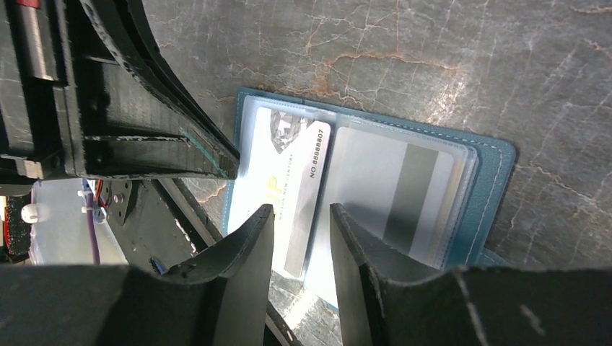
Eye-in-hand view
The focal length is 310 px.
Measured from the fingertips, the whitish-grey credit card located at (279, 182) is 0.031 m away.
